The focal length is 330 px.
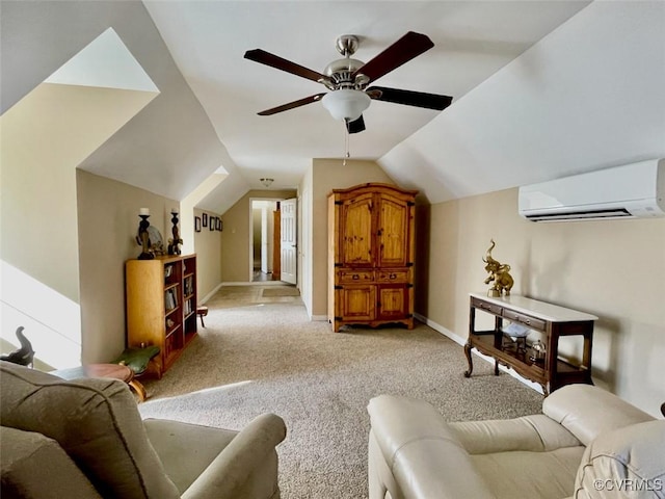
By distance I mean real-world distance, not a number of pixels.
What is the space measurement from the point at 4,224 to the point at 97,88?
45.1 inches

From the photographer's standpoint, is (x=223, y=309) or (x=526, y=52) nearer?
(x=526, y=52)

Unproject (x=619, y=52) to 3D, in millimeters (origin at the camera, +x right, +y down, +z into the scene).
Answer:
(1389, -952, 1586)

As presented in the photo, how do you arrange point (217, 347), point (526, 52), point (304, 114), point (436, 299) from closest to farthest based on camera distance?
1. point (526, 52)
2. point (304, 114)
3. point (217, 347)
4. point (436, 299)

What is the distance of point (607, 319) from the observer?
224 cm

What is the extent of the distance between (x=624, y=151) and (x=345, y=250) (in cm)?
292

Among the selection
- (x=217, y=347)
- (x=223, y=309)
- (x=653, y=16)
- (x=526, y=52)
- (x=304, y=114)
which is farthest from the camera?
(x=223, y=309)

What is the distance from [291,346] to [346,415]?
154 centimetres

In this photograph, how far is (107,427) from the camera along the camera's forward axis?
662 mm

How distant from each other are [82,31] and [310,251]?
3.78 meters

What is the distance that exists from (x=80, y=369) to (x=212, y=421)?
0.93 meters

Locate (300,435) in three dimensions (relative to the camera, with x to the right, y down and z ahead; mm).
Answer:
(-204, 1194, 2111)

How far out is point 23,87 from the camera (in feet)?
5.12

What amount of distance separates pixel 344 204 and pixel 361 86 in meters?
2.45

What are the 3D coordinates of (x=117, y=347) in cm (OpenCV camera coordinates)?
(-191, 87, 292)

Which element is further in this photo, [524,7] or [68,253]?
[68,253]

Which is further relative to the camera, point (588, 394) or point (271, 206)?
point (271, 206)

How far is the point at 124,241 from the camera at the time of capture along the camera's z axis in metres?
3.05

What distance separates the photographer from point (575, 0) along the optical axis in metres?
1.51

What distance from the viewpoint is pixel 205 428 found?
1472mm

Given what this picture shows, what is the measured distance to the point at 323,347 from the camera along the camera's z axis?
377 centimetres

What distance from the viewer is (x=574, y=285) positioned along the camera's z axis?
2500 mm

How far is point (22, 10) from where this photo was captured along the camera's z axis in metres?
1.24
